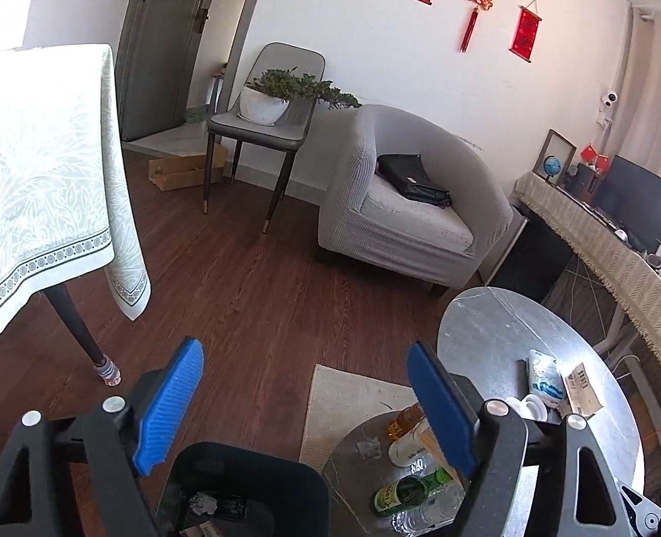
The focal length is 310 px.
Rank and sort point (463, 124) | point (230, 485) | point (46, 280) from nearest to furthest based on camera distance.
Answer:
point (46, 280)
point (230, 485)
point (463, 124)

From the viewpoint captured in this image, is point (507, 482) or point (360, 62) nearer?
point (507, 482)

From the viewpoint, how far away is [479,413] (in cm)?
7.5

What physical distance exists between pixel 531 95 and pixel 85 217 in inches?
77.63

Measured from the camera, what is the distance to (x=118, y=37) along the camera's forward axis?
1.19m

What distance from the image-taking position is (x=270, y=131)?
1190 mm

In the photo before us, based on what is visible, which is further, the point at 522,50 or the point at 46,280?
the point at 522,50

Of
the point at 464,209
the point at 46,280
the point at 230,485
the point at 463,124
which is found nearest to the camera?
the point at 46,280

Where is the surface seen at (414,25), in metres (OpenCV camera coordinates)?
(0.456, -1.209, 1.191)

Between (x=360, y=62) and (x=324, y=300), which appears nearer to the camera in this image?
(x=324, y=300)

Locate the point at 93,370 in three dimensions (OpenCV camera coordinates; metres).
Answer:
(-0.591, 0.267, 0.597)

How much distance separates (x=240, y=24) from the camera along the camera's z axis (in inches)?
48.53

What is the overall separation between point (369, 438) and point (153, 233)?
106.5 centimetres

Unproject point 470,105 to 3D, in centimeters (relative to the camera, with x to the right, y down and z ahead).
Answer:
(76.9, -85.4, 139.2)

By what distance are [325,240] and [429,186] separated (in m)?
0.52

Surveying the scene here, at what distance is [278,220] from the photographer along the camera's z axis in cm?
149.4

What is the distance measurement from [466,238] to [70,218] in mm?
1226

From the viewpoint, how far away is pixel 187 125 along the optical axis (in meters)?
2.36

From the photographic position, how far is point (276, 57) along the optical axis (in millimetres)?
1283

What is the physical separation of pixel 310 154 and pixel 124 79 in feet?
4.50

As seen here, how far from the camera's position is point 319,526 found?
328 mm

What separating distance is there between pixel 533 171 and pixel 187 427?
202.5cm

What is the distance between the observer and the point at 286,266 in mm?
1221
